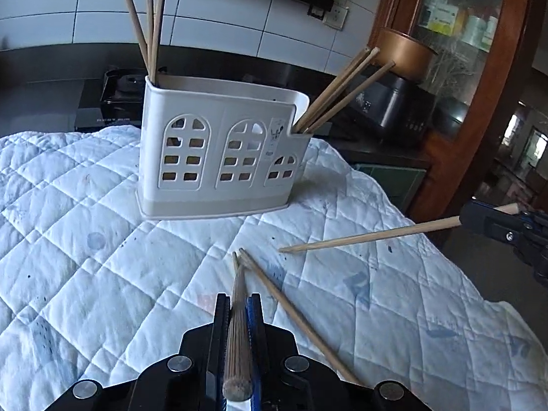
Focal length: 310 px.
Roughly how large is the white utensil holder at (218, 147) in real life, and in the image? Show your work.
Real span ≈ 15.7 cm
Opposite edges: (219, 216), (230, 81)
Span in pixels = √((230 − 219)² + (216 − 81)²) = 135 px
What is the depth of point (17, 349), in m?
0.172
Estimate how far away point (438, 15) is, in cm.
83.9
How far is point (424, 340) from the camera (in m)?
0.269
